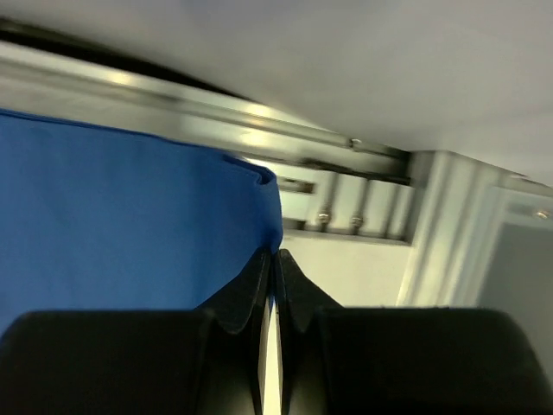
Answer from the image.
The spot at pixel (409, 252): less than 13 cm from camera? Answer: No.
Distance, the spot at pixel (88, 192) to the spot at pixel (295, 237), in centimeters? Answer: About 13.7 cm, straight-line.
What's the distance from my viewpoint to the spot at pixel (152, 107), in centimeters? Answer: Depth: 22.8 cm.
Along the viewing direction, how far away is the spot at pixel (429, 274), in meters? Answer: About 0.292 m from the camera.
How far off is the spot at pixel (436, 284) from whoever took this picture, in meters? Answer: About 0.296 m from the camera.
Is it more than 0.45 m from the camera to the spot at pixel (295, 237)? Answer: No.
